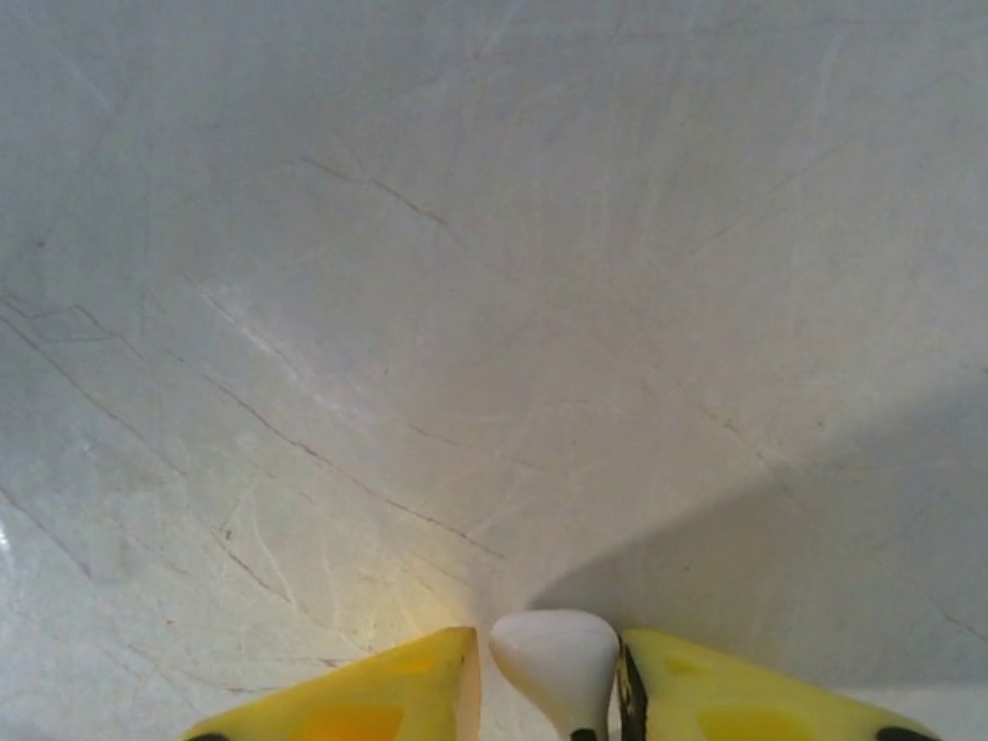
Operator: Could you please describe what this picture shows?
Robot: A gripper with two yellow fingers has a smooth white object between them, above a scratched grey surface with a shadow across it.
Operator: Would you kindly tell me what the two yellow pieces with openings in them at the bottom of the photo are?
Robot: They are the fingers of a gripper.
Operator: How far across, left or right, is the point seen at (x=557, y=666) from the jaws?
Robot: 0.1 centimeters to the right
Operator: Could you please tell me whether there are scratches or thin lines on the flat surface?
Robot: Yes, there are several.
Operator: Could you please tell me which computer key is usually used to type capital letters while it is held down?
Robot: The Shift key.
